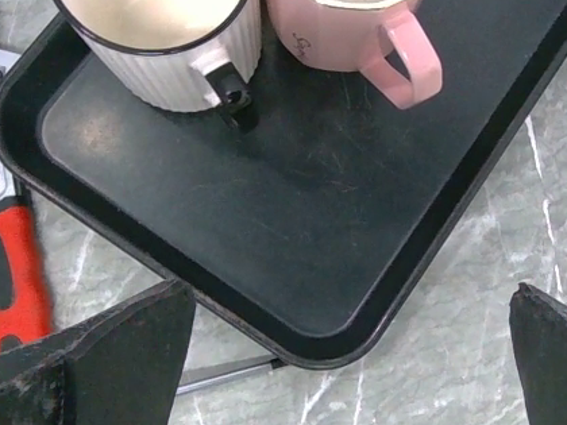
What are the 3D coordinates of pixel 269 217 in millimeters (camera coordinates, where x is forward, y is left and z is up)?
(341, 7, -3)

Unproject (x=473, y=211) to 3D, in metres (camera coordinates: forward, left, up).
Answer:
(0.340, -0.115, 0.001)

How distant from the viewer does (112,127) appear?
0.348m

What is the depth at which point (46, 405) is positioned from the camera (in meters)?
0.088

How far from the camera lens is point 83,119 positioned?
0.349m

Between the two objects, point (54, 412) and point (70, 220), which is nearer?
point (54, 412)

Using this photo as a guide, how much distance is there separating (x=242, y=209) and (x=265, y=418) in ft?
0.389

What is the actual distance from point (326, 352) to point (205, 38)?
0.173 m

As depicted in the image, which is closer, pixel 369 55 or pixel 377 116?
pixel 369 55

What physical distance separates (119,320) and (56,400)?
2.6 cm

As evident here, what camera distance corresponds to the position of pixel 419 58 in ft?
0.808

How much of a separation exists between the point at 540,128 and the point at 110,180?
0.847 ft

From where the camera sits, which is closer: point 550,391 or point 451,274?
point 550,391

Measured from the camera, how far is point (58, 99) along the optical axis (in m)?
0.351

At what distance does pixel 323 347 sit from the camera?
0.325 m

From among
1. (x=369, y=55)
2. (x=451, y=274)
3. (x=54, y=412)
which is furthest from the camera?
(x=451, y=274)

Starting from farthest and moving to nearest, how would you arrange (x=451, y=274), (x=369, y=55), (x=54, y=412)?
(x=451, y=274) → (x=369, y=55) → (x=54, y=412)

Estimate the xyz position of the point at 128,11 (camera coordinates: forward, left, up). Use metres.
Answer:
(0.343, 0.084, 0.112)

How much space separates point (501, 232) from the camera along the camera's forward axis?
33.9 centimetres

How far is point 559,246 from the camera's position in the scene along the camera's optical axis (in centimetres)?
33.7

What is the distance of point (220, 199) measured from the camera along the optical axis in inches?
13.49

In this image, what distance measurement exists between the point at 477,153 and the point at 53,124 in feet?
0.795

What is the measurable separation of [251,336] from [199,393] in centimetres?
5.3
